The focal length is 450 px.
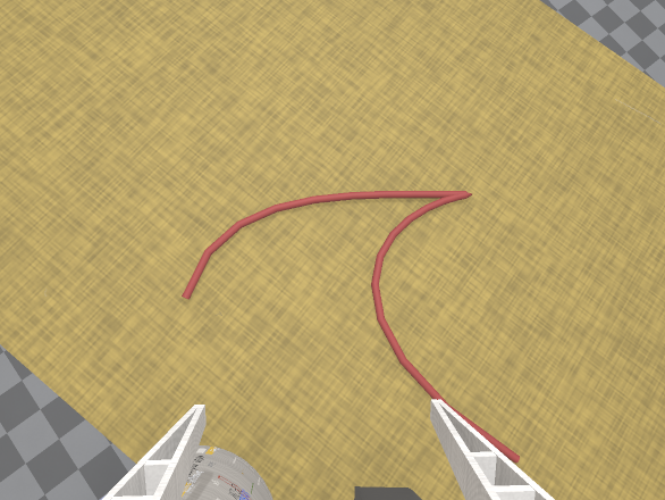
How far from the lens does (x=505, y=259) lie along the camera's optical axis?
0.245m

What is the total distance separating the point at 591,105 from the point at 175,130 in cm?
24.7

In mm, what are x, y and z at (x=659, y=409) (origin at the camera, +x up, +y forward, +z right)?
(-82, 234, 169)

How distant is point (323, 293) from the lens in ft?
0.749

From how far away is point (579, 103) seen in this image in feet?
0.902

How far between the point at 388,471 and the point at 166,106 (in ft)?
0.722

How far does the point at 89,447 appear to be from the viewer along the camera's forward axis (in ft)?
0.653

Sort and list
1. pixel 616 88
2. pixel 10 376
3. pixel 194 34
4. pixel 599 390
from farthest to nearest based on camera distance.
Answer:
pixel 616 88 → pixel 194 34 → pixel 599 390 → pixel 10 376

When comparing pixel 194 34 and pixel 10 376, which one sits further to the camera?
pixel 194 34

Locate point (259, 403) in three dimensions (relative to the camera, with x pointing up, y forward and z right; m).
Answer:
(-0.073, 0.212, -0.035)

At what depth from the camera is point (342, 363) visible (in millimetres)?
221

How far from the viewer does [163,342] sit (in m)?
0.213

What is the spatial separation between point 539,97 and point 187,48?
210 millimetres

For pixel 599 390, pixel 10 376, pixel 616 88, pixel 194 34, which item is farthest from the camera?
pixel 616 88

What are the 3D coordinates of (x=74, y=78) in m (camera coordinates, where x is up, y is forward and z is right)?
(0.093, 0.241, -0.141)

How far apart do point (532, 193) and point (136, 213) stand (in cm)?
21.7

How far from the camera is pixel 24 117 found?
0.232m

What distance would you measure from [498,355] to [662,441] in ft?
0.303

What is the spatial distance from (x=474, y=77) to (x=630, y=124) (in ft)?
0.326

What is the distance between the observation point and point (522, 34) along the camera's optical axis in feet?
0.928

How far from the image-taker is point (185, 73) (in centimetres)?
24.9

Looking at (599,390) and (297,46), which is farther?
(297,46)
